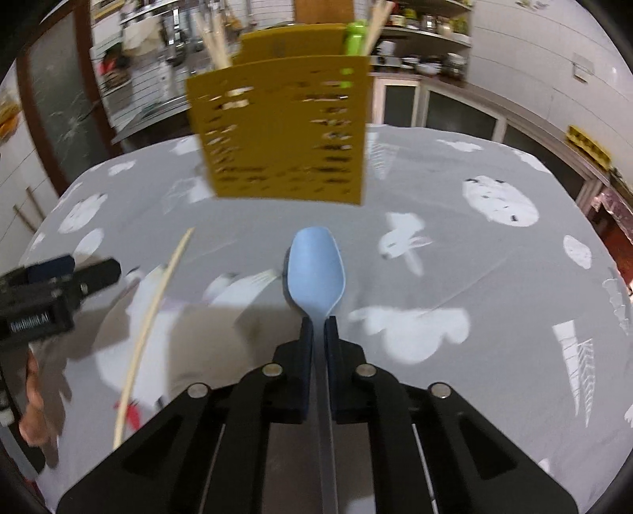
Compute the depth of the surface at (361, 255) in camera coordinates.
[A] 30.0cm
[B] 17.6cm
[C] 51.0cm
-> B
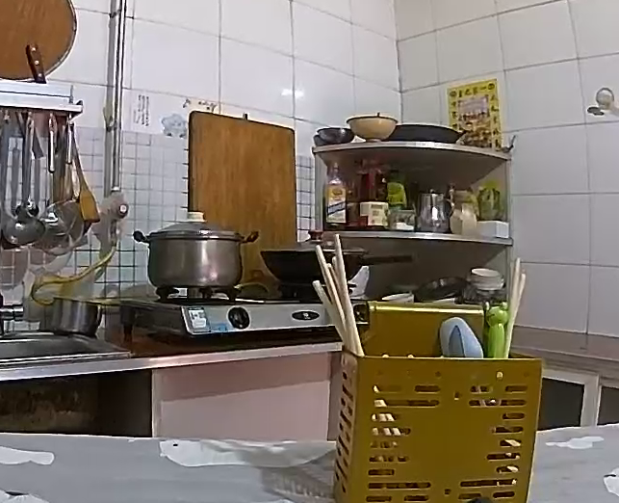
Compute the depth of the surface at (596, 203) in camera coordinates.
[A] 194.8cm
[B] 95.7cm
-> A
